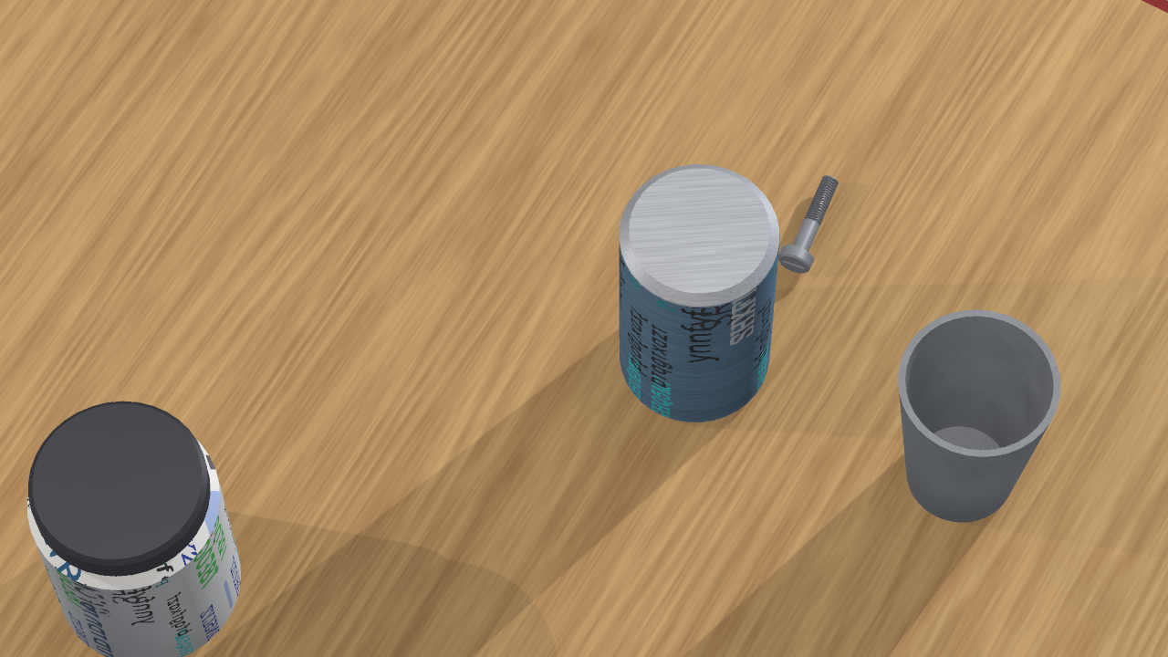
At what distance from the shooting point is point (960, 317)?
143.8 cm

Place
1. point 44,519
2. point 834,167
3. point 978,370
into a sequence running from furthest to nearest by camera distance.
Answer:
point 834,167 → point 978,370 → point 44,519

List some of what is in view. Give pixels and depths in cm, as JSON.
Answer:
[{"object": "can", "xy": [696, 291], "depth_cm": 141.1}, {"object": "bolt", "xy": [808, 229], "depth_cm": 154.8}]

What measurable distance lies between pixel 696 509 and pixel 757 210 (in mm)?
149

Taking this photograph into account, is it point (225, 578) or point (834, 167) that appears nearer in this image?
point (225, 578)

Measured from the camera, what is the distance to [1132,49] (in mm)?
1600

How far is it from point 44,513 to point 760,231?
0.31 metres

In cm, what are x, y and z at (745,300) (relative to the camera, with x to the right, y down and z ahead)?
(6.6, -1.1, 142.1)

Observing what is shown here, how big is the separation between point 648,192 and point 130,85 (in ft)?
0.96

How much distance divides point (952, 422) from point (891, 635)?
3.95 inches

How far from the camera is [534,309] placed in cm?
154.4

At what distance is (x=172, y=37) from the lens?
1.61 meters

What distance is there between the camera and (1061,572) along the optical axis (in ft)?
4.88

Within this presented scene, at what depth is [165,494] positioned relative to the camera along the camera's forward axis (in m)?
1.39

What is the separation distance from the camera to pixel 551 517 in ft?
4.92

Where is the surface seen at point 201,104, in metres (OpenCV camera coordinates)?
(-0.175, -0.103, 1.592)

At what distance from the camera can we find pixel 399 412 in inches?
59.96

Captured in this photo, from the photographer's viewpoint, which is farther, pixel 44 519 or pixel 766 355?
pixel 766 355
